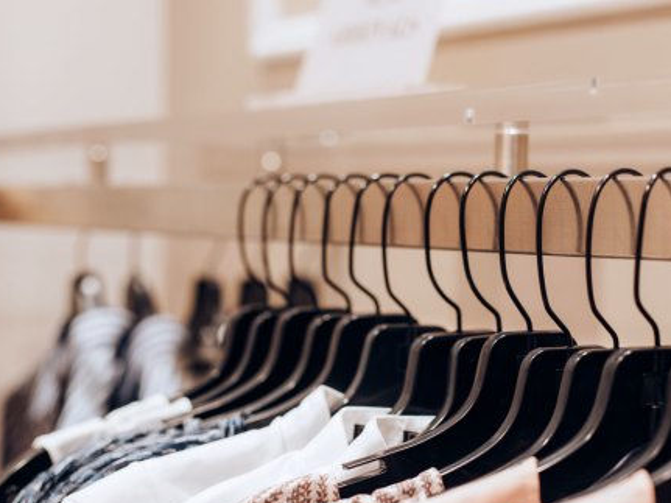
Measure the black plastic hanger shoulder at (467, 416) to point (260, 371), straight line. Report lengths in m. Roughly is fine. Return JSON. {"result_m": 0.3}
Check whether point (260, 371) lies at a greater depth than the black plastic hanger shoulder at (467, 416). Return JSON. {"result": true}
The white shirt at (186, 477) and point (583, 408): distance in m? Roughly is fine. Return JSON. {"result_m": 0.3}
Give the depth of point (583, 408) relative to the camera. Report lengths in m. Roughly is fine. Return JSON. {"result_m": 1.2}
i need the depth for the white shirt at (186, 477)
Report lengths in m. Roughly is fine. Return JSON. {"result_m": 1.3}
the depth at point (578, 97) in m? Roughly is fine. Return JSON. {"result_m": 1.3}
Say the depth of point (170, 211). Report lengths in m. Roughly is fine. Return JSON. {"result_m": 1.6}
